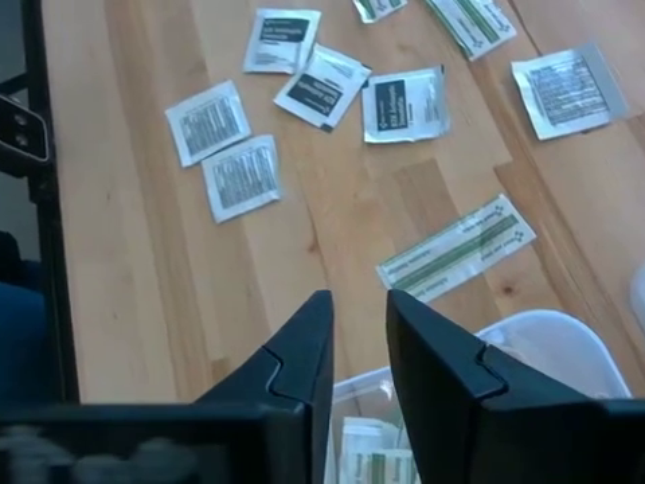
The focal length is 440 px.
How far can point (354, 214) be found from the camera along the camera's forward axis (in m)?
0.283

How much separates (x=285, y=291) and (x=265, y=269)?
2.0cm

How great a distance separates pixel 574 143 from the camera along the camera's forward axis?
0.262 meters

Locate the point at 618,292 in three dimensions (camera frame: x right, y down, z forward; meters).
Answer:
(0.163, 0.028, 0.237)

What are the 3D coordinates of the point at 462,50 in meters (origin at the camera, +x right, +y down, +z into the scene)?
(0.096, -0.130, 0.295)

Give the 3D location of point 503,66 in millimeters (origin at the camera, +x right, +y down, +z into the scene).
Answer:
(119, -116, 285)

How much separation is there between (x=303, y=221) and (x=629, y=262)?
19.2 cm

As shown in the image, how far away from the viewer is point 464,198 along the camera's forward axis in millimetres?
269

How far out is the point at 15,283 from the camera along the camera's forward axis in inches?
26.22

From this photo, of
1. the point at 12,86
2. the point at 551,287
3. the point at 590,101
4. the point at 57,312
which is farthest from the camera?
the point at 12,86

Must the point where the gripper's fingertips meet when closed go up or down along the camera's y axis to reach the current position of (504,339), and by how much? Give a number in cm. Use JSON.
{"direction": "down", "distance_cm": 3.5}

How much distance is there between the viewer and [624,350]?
229 millimetres

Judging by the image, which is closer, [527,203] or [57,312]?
[527,203]

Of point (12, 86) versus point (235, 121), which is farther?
point (12, 86)

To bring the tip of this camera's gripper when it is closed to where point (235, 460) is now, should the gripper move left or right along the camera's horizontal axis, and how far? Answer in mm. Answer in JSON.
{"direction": "left", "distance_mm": 18}

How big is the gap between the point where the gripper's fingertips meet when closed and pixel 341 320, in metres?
0.161

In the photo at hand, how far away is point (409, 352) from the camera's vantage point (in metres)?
0.088

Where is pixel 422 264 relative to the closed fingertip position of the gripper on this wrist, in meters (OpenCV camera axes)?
(0.049, -0.004, 0.155)

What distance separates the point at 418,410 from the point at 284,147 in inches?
9.74

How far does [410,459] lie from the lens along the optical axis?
225mm

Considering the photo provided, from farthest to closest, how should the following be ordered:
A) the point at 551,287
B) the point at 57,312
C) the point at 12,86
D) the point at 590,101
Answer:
the point at 12,86 → the point at 57,312 → the point at 590,101 → the point at 551,287

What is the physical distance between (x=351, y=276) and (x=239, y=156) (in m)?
0.118

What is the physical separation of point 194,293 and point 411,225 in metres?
0.150

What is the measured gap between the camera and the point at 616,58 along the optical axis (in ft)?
0.884

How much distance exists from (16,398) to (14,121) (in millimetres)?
280

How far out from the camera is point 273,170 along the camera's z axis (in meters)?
0.303
